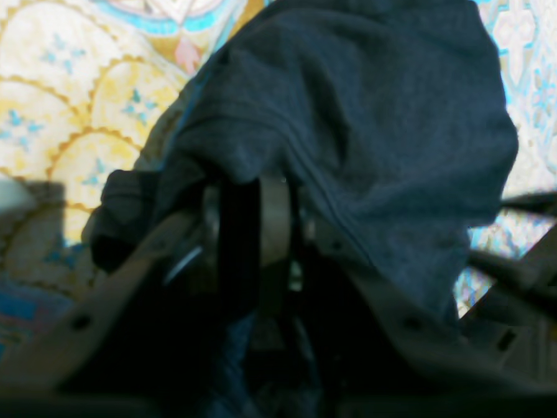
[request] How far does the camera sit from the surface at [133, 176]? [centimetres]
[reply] About 11.4 cm.
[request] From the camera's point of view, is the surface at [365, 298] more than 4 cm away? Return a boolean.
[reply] True
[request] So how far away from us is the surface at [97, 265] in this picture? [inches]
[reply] The surface at [97, 265] sits about 4.4 in away.
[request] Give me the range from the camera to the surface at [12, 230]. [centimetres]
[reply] Approximately 9.9 cm.
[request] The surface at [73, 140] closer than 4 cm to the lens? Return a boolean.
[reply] False
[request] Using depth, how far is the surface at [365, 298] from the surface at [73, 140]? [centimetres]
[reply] Roughly 10.1 cm in a straight line.
